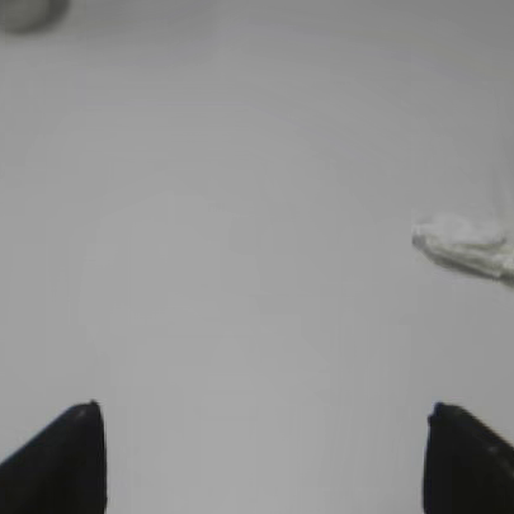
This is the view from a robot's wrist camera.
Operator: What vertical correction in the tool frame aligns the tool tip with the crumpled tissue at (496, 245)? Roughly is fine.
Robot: You'd move 2 inches down.
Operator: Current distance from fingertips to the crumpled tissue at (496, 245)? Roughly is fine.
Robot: Around 14 inches to the crumpled tissue at (496, 245).
